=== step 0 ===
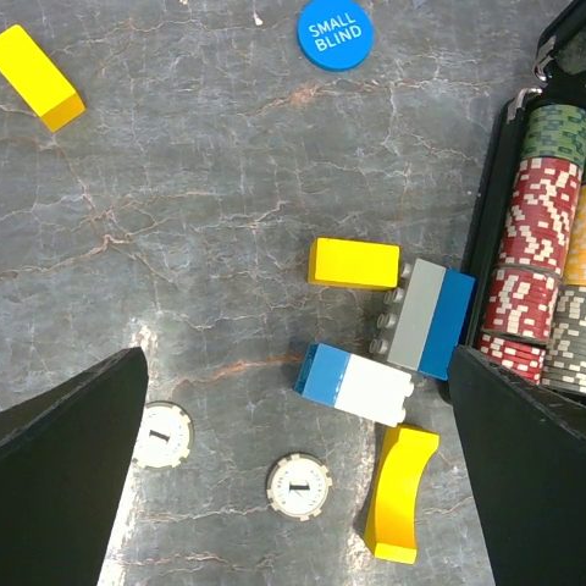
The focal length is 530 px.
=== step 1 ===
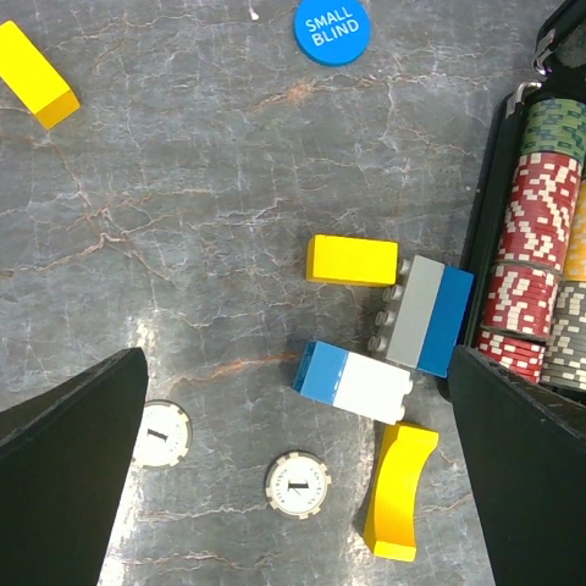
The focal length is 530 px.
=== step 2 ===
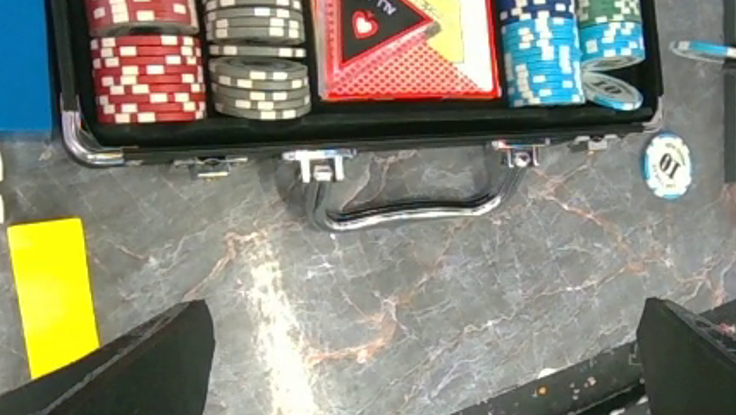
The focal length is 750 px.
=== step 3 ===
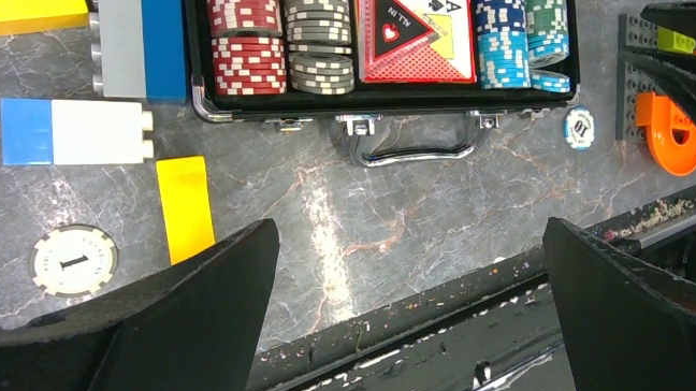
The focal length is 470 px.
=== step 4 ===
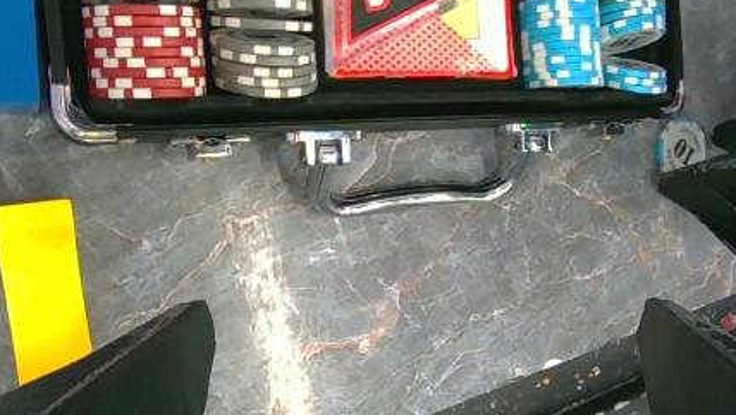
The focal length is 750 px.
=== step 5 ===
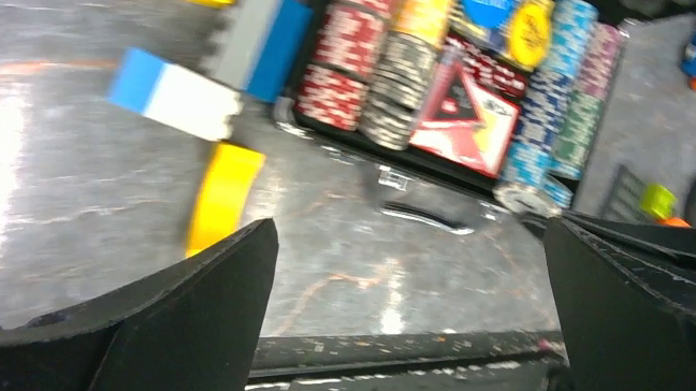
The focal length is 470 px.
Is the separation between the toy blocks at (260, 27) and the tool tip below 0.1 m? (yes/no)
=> No.
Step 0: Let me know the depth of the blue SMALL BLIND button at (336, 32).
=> 0.343 m.
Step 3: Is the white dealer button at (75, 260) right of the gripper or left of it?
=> Left.
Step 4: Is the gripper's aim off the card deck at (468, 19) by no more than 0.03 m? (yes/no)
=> No.
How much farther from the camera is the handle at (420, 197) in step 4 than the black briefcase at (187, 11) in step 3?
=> 0.093 m.
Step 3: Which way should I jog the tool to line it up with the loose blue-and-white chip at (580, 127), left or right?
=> Right.
